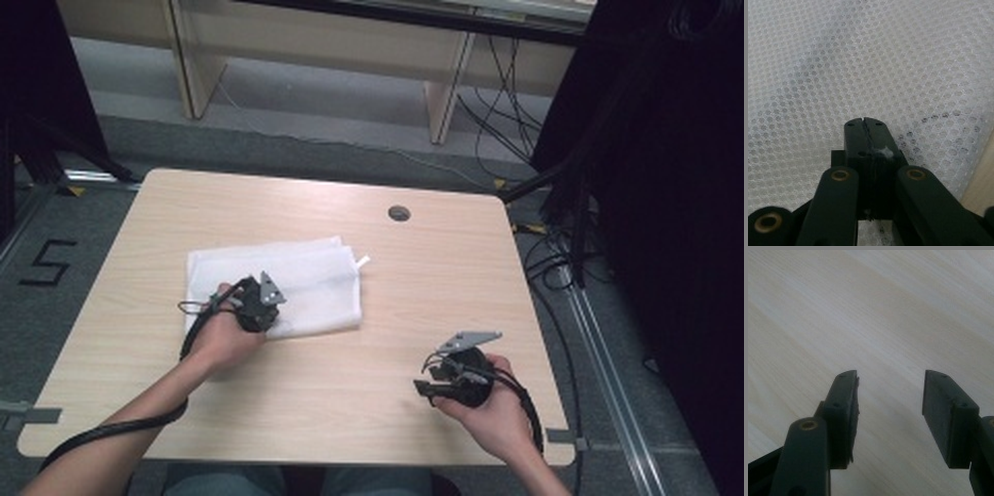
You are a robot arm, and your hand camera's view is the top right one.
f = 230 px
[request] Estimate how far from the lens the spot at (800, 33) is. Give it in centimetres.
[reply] 16.7cm
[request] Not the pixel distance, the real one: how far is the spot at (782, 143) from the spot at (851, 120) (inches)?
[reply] 2.2in
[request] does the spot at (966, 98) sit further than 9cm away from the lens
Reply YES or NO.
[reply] YES
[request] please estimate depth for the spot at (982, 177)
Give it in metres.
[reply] 0.128m
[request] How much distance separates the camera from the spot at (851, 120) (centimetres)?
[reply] 11.6cm
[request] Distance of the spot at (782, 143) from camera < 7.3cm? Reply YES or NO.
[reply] NO
